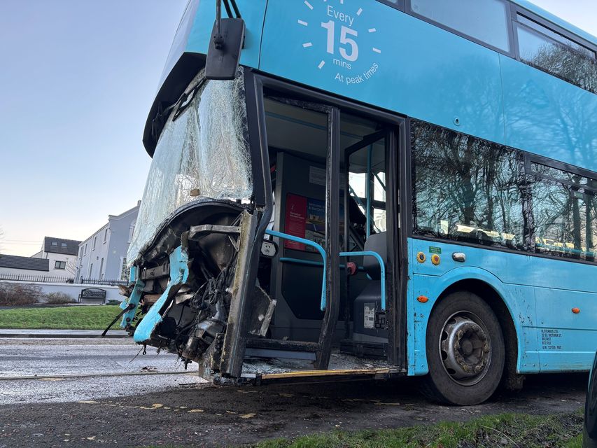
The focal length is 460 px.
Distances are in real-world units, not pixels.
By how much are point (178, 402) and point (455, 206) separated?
346cm

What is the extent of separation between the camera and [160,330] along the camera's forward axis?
11.8 ft

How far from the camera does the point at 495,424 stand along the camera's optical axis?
11.2ft

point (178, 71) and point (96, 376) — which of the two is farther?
point (96, 376)

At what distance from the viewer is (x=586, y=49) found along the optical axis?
6562mm

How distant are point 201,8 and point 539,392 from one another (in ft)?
19.6

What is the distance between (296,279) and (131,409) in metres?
2.39

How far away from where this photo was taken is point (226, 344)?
130 inches

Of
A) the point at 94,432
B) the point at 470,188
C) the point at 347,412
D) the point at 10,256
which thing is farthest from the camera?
the point at 10,256

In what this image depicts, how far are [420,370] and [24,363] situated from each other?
6142 millimetres

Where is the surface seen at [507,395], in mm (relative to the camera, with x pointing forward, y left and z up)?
(5383, -2463, -2029)

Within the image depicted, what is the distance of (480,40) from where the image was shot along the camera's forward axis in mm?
5332

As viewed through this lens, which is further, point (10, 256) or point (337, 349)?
point (10, 256)

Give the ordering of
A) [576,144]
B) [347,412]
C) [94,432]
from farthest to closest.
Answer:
[576,144] > [347,412] > [94,432]

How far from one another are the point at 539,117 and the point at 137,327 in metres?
5.16

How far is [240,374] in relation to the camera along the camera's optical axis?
3.29 meters

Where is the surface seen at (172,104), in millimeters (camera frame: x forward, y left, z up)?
(4832, 1335, 1265)

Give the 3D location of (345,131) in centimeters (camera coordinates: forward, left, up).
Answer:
(518, -53, 104)

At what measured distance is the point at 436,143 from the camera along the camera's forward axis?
4.76 m

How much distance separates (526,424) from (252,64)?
3572mm

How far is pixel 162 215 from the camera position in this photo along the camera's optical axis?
452cm

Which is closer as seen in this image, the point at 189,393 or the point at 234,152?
the point at 234,152

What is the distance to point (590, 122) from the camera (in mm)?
6207
